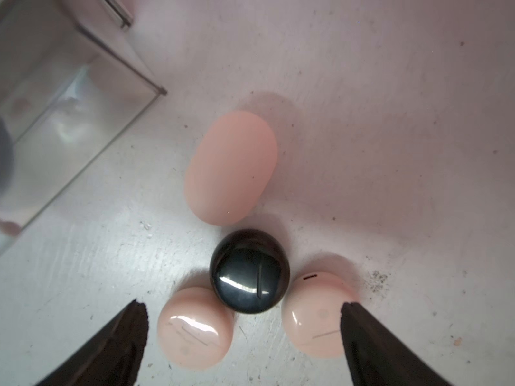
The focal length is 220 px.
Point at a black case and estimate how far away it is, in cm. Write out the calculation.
Position in the image: (250, 271)
Edges: (212, 285), (286, 257)
Apparent size = √((286 − 212)² + (285 − 257)²) = 79 px
Actual size ≈ 4.8 cm
Distance = focal length × actual size ÷ apparent size = 220 × 4.8 ÷ 79 = 13.4 cm
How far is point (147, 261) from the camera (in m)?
0.147
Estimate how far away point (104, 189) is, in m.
0.140
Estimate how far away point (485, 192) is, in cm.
13.3
